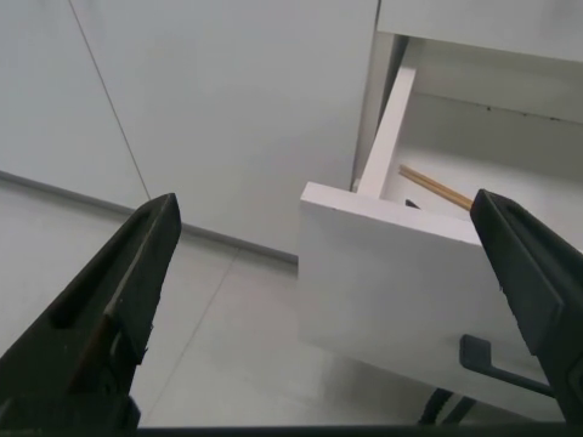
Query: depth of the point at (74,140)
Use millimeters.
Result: Approximately 694 mm.
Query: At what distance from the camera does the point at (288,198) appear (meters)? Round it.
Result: I'd estimate 0.63 m.
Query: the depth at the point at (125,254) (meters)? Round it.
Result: About 0.10 m from the camera.
